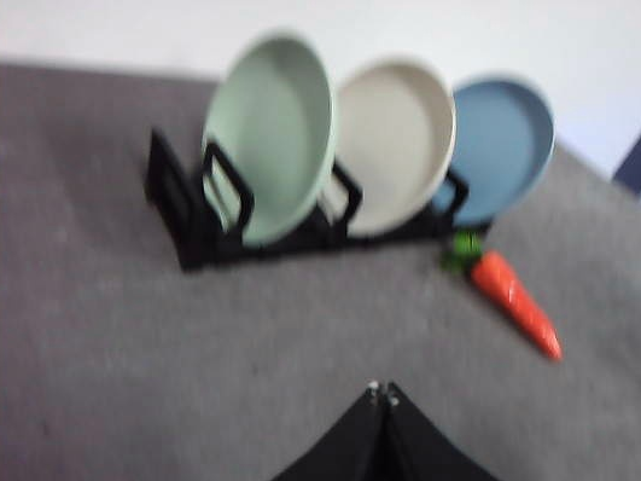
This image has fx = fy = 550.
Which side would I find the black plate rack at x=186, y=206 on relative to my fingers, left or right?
left

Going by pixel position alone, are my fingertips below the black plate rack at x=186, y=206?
yes

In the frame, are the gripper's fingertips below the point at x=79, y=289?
yes

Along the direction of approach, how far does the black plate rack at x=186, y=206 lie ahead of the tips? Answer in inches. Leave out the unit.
15.3

